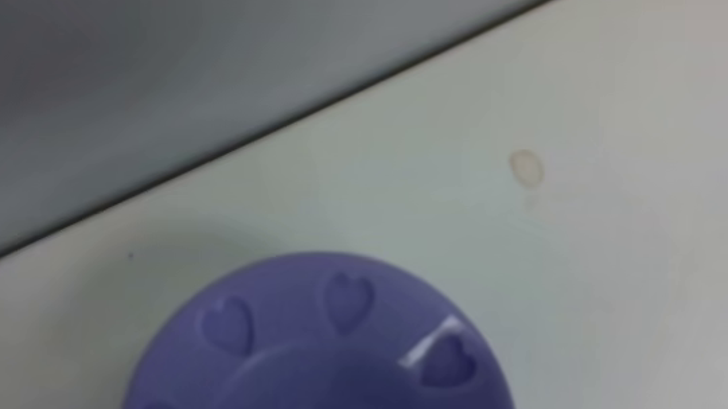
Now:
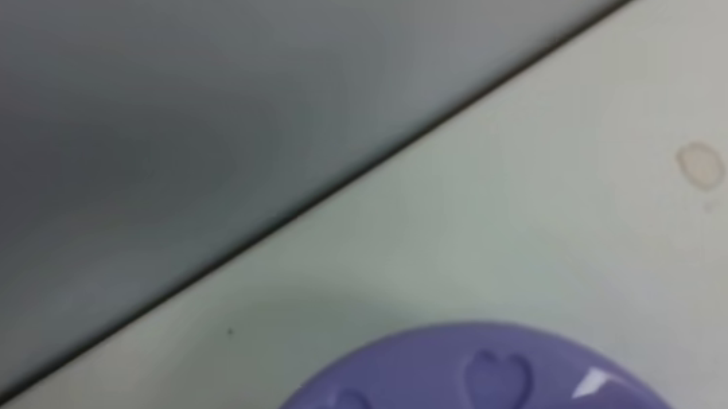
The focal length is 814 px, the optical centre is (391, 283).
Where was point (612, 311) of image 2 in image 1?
[447, 274]
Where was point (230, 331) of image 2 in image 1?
[129, 255]
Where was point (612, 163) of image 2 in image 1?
[461, 157]
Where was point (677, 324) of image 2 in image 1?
[494, 290]
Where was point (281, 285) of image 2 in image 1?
[179, 222]
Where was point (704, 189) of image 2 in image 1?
[527, 187]
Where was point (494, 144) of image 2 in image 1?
[370, 128]
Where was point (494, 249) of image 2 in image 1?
[360, 214]
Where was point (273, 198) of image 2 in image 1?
[180, 147]
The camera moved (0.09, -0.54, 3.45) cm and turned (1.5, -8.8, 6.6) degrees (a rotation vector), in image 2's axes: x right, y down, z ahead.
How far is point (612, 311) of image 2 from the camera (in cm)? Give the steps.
Match in image 1: (447, 274)
Lens distortion: small
Without the rotation = (447, 274) rotated by (-1.5, 8.8, -6.6) degrees = (574, 282)
Parallax in x = 574 − 612 = -38 px
Pixels from centre = 574 − 391 = 183 px
Depth = (focal length × move right − pixels from centre × move ahead) ÷ parallax = (814 × 0.09 − 183 × 3.45) ÷ (-38) = (73.26 − 631.35) ÷ (-38) = -558.09 ÷ (-38) = 14.7 cm
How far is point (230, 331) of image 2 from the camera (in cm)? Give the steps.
Match in image 1: (129, 255)
Lens distortion: small
Without the rotation = (129, 255) rotated by (-1.5, 8.8, -6.6) degrees = (261, 299)
Parallax in y = 299 − 331 = -32 px
Pixels from centre = 299 − 283 = 16 px
Depth = (focal length × move down − pixels from centre × move ahead) ÷ parallax = (814 × (-0.54) − 16 × 3.45) ÷ (-32) = (-439.56 − 55.2) ÷ (-32) = -494.76 ÷ (-32) = 15.5 cm
